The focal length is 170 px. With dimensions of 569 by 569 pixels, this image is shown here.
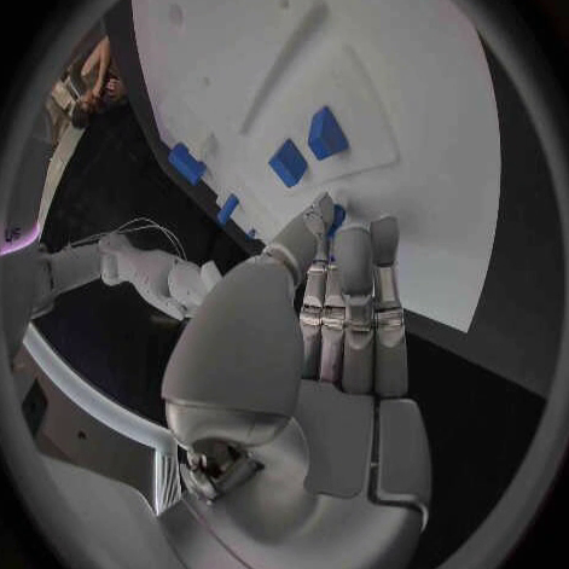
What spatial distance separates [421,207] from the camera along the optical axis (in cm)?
7.3

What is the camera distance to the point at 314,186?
12.3cm

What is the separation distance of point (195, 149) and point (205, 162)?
2.05 inches

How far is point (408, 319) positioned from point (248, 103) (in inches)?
10.68

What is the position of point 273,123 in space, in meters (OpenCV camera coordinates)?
(-0.008, -0.089, 0.091)

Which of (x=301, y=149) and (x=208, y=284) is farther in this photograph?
(x=208, y=284)

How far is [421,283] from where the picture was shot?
121 mm

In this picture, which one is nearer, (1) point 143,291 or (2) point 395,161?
(2) point 395,161

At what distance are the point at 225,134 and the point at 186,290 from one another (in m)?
0.245

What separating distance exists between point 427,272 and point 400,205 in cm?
6.0

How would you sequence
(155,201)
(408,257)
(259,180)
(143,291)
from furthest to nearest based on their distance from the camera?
(155,201) → (143,291) → (259,180) → (408,257)

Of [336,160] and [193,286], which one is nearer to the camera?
[336,160]

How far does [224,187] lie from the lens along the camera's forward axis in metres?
0.240

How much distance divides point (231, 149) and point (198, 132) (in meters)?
0.044

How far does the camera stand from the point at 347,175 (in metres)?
0.096

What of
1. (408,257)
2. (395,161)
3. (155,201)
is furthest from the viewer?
(155,201)

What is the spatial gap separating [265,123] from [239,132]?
27mm

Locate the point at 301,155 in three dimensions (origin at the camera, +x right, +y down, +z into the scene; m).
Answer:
(0.012, -0.072, 0.099)

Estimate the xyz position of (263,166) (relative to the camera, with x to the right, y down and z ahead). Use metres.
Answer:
(-0.020, -0.091, 0.140)

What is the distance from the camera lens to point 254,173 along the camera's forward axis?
0.525ft

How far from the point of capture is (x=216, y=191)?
0.919 ft

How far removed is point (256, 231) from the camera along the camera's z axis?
0.294 metres

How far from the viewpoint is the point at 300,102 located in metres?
0.067
